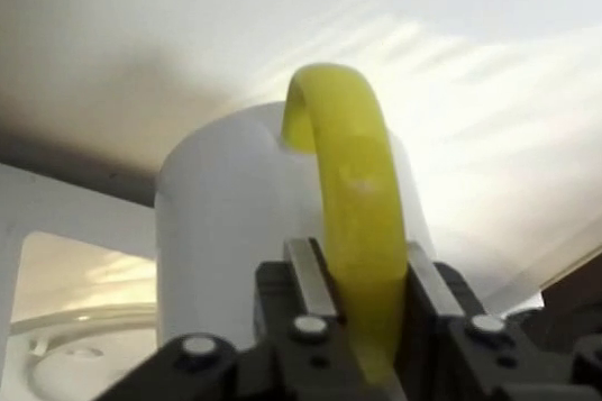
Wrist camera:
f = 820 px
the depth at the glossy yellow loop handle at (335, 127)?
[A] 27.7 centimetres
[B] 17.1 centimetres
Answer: B
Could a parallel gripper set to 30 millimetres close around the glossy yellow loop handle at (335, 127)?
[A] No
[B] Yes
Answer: B
